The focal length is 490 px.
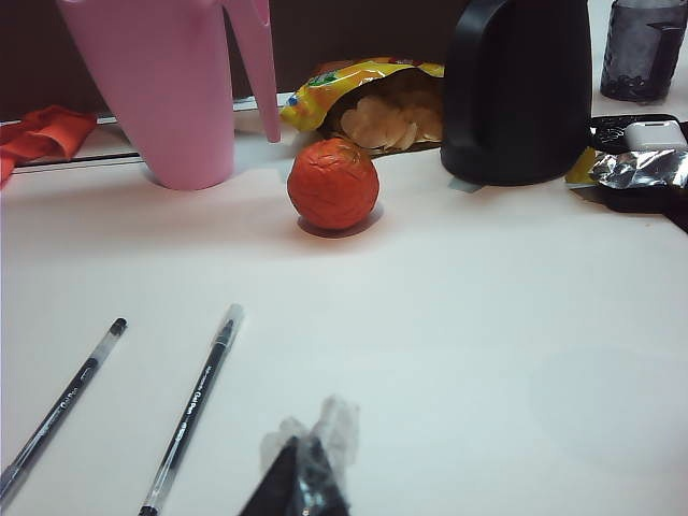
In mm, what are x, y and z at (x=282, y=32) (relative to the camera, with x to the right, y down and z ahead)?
(-88, -289, 634)

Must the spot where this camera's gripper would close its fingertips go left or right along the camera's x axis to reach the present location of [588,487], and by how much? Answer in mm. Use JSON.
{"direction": "right", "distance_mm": 115}

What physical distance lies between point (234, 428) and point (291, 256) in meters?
0.16

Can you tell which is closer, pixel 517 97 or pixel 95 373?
pixel 95 373

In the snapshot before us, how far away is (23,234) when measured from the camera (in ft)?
1.55

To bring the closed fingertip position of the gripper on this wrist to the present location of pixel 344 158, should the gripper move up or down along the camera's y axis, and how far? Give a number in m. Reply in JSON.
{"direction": "up", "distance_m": 0.113}

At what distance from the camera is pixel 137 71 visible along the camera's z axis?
1.387 ft

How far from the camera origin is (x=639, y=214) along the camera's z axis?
38.4cm

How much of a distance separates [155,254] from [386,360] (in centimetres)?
23.4

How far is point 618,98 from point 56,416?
0.63 metres

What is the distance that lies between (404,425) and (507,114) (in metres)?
0.27

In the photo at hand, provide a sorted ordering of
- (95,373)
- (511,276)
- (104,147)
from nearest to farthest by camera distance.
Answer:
(95,373) < (511,276) < (104,147)

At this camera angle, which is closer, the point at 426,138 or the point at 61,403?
the point at 61,403

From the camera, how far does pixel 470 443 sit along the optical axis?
0.24 meters

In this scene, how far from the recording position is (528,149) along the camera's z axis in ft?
1.37

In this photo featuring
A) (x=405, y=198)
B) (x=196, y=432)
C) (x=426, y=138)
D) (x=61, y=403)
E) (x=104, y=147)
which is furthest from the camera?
(x=104, y=147)

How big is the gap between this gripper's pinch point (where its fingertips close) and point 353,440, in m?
0.16

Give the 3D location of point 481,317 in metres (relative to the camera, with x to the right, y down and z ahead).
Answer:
(0.083, 0.039, 0.310)

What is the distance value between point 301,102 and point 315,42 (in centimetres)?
15.5

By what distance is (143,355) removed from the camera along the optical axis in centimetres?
31.8

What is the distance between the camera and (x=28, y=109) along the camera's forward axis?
0.71 meters

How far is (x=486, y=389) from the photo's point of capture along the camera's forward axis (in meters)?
0.27

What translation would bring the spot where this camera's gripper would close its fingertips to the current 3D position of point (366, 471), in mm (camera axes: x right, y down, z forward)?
(17, 66, 139)

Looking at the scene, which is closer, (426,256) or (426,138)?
(426,256)

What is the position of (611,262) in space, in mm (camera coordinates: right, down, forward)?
(180, 4, 340)

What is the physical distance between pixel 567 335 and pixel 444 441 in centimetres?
10.4

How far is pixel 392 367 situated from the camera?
11.27 inches
